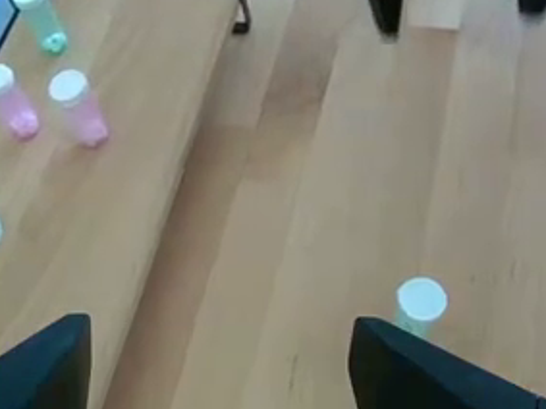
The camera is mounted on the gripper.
Input: Based on this photo, what's the distance between pixel 145,190 and pixel 423,24? Use centimetres.
Output: about 28.0cm
Input: What is the distance between the camera and pixel 145,190? Use centimetres.
Output: about 44.3cm
Input: How far is pixel 29,319 from pixel 431,379? Use centimetres.
Output: about 37.0cm
Input: Pixel 174,352 from pixel 172,174, distance? Use centimetres.
Output: about 12.7cm
Input: Tell me if pixel 174,352 is nearer to the camera than 30cm. Return a boolean.
Output: false
Input: Say the depth of pixel 516,31. Use centimetres.
Output: about 54.7cm
Input: please estimate depth for pixel 423,24
Use centimetres.
Output: about 55.9cm
Input: Estimate the distance between the camera and pixel 29,319. Use centimetres.
Output: about 39.9cm
